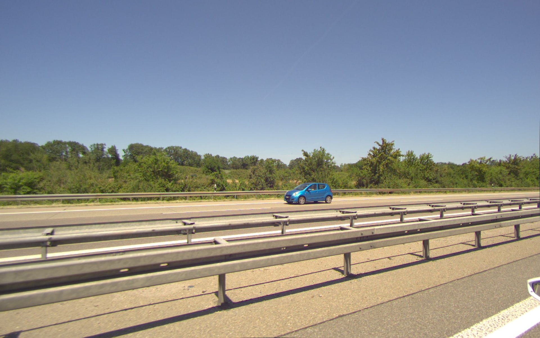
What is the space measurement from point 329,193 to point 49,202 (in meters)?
18.3

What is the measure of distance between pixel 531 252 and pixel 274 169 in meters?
25.4

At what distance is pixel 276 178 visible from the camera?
30382mm

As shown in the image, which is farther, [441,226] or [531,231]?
[531,231]

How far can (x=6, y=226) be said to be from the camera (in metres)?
8.93

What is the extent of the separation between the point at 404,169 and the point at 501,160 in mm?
33945

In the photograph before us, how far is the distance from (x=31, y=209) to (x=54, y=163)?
9077 millimetres

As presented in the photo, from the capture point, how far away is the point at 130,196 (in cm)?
2203

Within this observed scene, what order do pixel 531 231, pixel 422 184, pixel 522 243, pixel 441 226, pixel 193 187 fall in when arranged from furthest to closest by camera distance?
pixel 422 184, pixel 193 187, pixel 531 231, pixel 522 243, pixel 441 226

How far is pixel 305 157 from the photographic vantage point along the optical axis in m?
31.9

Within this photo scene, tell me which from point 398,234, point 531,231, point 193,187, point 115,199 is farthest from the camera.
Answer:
point 193,187

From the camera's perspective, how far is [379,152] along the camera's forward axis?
36023mm

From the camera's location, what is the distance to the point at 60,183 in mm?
20330

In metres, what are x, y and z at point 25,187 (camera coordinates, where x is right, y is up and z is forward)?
(-16.85, -1.05, 18.91)

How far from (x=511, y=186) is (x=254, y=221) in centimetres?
6334

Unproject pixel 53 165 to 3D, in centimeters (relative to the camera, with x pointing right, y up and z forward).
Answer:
(-1620, 37, 2055)

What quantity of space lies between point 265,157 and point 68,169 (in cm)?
1736

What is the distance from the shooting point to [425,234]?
471cm

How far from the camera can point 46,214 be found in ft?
39.2

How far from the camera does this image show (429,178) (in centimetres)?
4416

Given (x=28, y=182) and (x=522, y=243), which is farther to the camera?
(x=28, y=182)

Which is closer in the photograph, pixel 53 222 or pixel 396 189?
pixel 53 222

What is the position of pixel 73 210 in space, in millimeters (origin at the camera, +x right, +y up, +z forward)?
(-9722, -1851, 13564)
